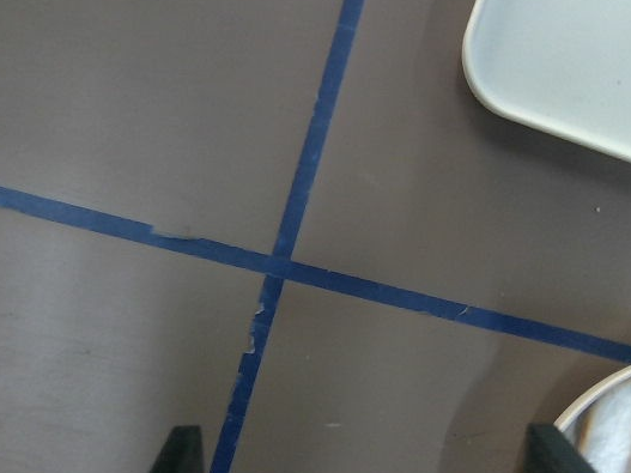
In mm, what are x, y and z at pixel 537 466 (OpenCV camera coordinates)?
(55, 57, 138)

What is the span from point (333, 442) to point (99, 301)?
140 millimetres

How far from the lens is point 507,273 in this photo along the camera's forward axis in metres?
0.29

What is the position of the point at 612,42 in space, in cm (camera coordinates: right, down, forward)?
(14.9, -9.7, 27.8)

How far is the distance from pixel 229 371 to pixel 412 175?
0.445ft

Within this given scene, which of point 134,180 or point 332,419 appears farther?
point 332,419

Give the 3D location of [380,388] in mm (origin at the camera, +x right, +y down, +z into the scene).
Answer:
(34, 80, 290)

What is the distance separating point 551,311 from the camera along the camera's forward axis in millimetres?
294

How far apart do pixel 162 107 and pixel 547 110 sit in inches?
7.45

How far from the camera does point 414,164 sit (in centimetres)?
27.8

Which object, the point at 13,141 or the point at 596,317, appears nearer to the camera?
the point at 13,141

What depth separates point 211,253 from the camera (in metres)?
0.27

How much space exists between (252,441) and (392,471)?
7.7cm

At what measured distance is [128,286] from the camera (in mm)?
271

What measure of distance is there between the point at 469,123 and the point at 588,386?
0.16 meters

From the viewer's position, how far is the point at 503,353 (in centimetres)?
29.4

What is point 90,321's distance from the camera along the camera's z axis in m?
0.27

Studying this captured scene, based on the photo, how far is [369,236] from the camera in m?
0.28

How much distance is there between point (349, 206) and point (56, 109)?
0.14 m

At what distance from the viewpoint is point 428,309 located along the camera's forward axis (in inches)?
11.33
